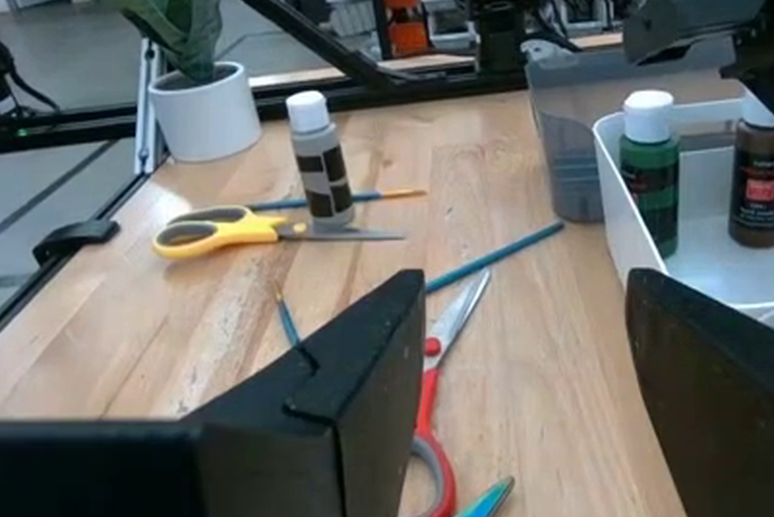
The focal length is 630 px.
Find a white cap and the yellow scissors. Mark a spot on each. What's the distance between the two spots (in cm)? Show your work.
White cap: at (647, 105), depth ~ 34.8 cm
Yellow scissors: at (221, 227), depth ~ 46.5 cm
Difference across the image ~ 29.2 cm
Depth difference = 46.5 - 34.8 = 11.7 cm
Distance = sqrt(difference across the image**2 + depth difference**2) = sqrt(29.2**2 + 11.7**2) = 31.5 cm
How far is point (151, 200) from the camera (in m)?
0.554
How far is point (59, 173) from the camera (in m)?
2.954
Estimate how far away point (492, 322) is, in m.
0.352
